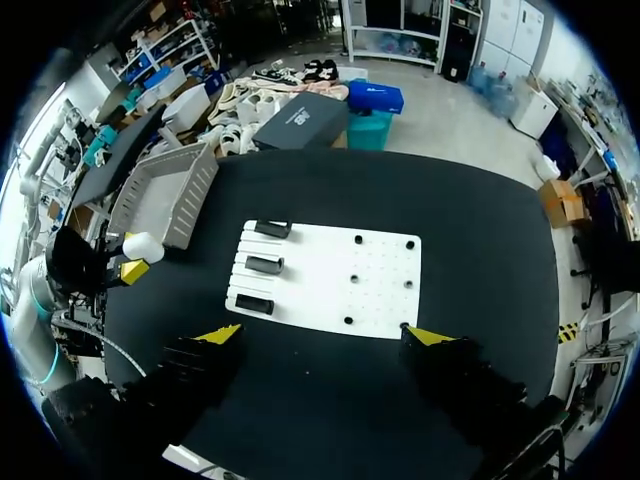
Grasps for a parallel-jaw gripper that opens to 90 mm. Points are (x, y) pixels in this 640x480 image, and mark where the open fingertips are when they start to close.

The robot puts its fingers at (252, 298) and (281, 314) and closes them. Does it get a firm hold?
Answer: No

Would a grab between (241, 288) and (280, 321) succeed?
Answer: Yes

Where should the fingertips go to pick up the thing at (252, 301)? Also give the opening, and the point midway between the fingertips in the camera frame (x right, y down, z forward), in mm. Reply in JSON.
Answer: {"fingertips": [[257, 318], [261, 291]], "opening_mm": 42, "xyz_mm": [-97, 81, 299]}

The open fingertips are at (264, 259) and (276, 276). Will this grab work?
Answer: No

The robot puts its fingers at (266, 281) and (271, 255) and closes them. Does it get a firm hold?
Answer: Yes

